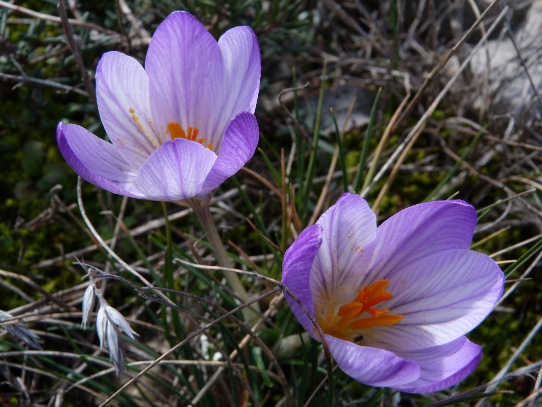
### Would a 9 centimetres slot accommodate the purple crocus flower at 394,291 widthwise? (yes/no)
yes

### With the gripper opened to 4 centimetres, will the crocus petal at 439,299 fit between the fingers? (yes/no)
yes

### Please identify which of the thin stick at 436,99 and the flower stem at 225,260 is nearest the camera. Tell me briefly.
The flower stem.

